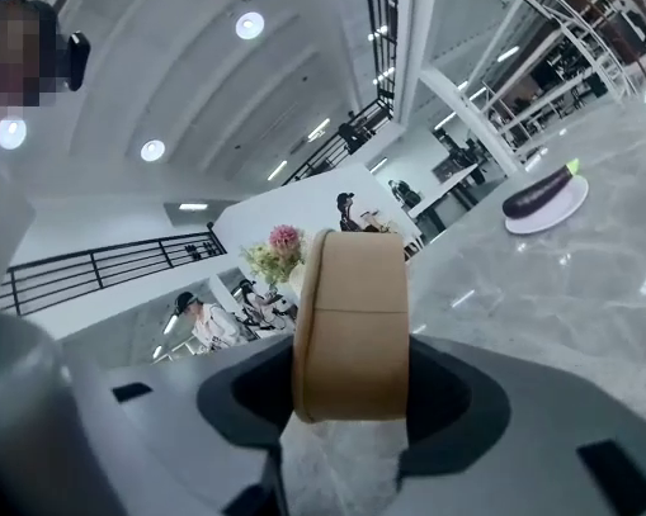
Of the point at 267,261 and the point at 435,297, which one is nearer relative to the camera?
the point at 435,297

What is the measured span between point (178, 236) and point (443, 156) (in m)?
7.486

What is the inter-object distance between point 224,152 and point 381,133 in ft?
16.712

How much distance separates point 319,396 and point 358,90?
7418mm

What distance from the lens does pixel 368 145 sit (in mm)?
4413

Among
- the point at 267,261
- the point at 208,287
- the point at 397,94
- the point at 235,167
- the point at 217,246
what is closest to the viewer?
the point at 267,261

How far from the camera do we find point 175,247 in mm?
4095

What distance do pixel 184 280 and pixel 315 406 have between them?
14.607 ft

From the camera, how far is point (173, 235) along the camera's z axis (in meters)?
4.133

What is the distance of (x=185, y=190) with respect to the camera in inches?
189.02

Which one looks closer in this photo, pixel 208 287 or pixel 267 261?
pixel 267 261

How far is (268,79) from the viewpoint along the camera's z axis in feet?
13.519

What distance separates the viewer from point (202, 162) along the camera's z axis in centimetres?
543.6

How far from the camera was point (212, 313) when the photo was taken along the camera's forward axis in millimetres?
1651

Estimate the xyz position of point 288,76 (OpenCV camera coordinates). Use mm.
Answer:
(-1217, -5344, 4331)

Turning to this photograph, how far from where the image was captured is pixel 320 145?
26.477 feet

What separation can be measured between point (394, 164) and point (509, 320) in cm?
597.8

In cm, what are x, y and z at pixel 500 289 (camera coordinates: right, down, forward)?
(21.9, 4.5, 18.0)

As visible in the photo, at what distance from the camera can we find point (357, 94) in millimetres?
5069

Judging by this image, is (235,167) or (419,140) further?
(235,167)

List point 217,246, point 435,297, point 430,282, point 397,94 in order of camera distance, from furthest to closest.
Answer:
point 217,246 → point 397,94 → point 430,282 → point 435,297

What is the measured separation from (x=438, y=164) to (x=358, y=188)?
3257 mm

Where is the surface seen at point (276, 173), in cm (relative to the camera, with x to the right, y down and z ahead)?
(-222.6, -384.7, 827.6)
